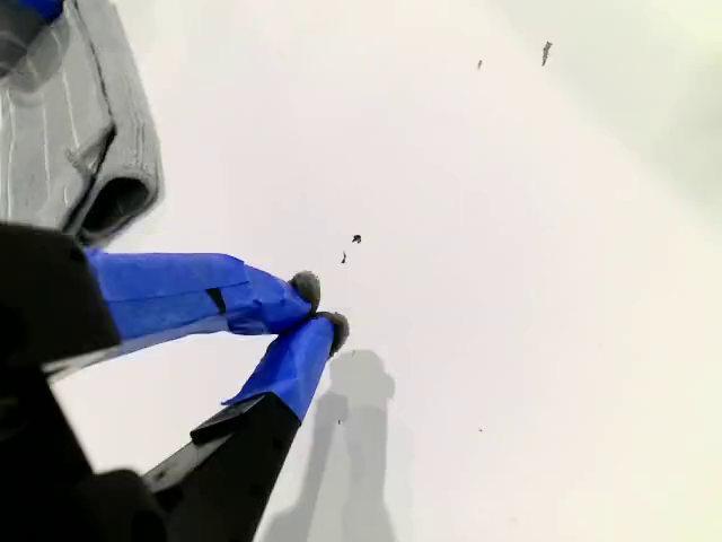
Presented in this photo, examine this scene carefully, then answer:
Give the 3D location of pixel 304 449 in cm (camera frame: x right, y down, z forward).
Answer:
(-2.0, 5.9, 16.6)

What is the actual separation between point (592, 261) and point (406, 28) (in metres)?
0.122

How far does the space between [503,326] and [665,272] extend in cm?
4.4

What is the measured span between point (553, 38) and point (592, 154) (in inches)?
1.85

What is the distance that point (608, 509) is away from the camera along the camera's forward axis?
4.91 inches

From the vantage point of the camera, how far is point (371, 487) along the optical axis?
0.153 metres

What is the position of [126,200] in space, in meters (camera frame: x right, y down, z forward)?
(-0.118, -0.035, 0.254)

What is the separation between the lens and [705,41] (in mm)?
151

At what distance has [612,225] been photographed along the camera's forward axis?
0.479ft

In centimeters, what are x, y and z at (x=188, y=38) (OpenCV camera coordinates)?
(-9.3, -12.2, 27.1)

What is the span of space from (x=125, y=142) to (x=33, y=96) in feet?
0.386

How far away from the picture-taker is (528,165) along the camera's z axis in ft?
0.537

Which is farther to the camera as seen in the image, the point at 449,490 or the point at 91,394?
the point at 91,394

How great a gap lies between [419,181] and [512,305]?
2.24 inches

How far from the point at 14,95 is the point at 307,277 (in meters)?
0.286

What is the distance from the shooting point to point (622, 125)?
0.507 ft

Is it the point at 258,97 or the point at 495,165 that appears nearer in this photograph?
the point at 495,165

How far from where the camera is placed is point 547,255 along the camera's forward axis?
0.151m

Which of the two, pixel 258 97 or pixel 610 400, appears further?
pixel 258 97

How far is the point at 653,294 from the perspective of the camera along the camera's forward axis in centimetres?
13.6

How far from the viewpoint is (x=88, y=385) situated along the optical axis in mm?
215
